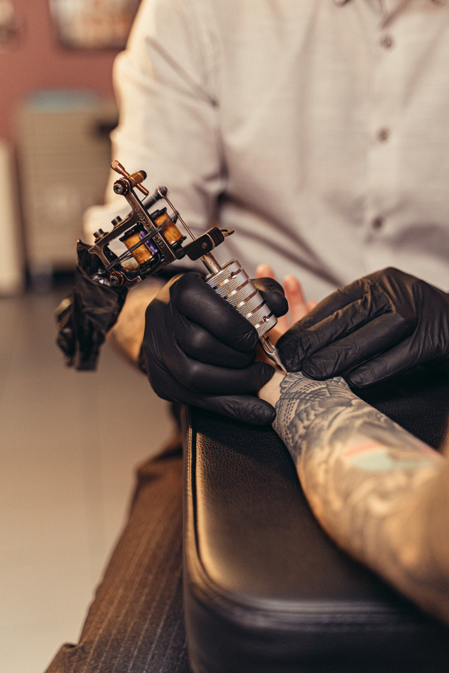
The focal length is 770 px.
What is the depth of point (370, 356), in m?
0.58
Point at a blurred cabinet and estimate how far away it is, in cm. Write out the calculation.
Location: (62, 171)
Edges: (46, 272), (74, 91)
Size in the image = √((74 - 46)² + (272 - 91)²) = 183 px
Physical size ≈ 58.8 cm
Distance = focal length × physical size / size in the image = 770 × 58.8 / 183 = 247.4 cm
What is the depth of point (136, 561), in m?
0.66
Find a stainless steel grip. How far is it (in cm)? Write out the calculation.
Location: (243, 296)
Edges: (221, 269), (270, 328)
Size in the image = √((270 - 221)² + (328 - 269)²) = 77 px
Physical size ≈ 5.4 cm
Distance = focal length × physical size / size in the image = 770 × 5.4 / 77 = 54.0 cm
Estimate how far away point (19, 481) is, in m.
1.22
